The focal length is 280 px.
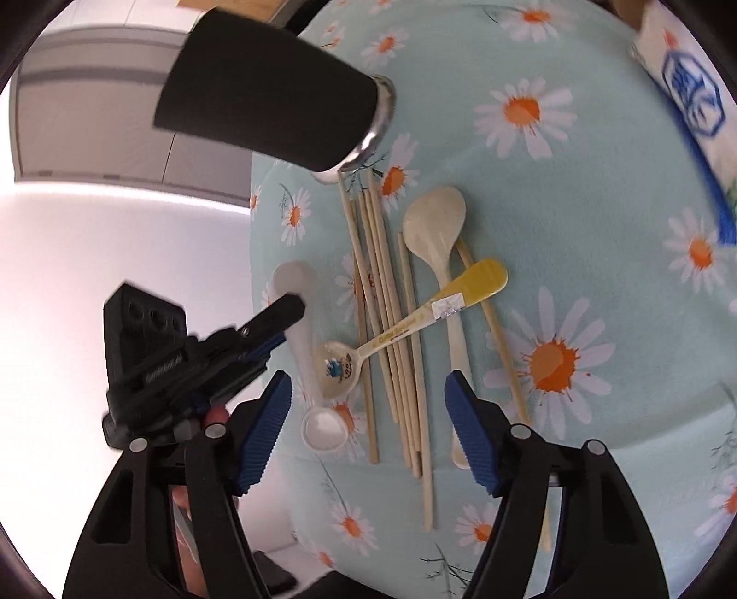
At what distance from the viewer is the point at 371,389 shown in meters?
0.187

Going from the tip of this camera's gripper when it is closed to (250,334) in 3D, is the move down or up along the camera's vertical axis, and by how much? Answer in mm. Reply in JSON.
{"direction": "up", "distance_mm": 20}

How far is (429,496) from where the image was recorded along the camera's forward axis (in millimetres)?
142

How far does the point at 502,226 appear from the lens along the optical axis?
125 mm

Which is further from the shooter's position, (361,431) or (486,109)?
(361,431)

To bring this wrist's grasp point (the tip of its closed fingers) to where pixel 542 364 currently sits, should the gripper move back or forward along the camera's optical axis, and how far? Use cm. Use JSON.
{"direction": "back", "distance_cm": 2.2}

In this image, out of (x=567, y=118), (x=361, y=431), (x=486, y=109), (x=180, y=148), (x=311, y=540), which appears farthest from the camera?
(x=180, y=148)

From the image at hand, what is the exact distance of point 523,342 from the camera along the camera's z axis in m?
0.116

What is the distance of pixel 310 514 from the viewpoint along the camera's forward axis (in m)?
0.244

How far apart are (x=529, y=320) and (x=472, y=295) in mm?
30

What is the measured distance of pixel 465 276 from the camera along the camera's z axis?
0.425ft

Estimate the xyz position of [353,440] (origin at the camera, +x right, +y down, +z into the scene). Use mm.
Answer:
(-9, 102, 198)

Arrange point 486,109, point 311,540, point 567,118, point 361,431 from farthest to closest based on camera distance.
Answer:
point 311,540, point 361,431, point 486,109, point 567,118

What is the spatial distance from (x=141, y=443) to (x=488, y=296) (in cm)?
15.6

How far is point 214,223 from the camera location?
1.438 m

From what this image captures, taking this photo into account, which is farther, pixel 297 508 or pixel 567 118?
pixel 297 508

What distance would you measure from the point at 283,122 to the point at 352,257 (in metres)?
0.113

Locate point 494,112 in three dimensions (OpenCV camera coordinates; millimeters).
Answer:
(74, -112, 122)

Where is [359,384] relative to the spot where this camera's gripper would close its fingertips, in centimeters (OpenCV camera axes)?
(-0.5, 1.9, 6.7)

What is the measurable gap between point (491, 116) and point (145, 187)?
1705 mm

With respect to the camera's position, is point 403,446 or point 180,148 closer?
point 403,446

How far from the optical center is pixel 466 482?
128 mm

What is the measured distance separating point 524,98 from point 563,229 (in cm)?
8.2

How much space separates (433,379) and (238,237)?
1.652m

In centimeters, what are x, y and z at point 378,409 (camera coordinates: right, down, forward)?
(0.9, 7.0, 18.1)

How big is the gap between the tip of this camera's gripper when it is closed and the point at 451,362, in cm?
4.6

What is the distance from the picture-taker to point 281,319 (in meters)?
0.163
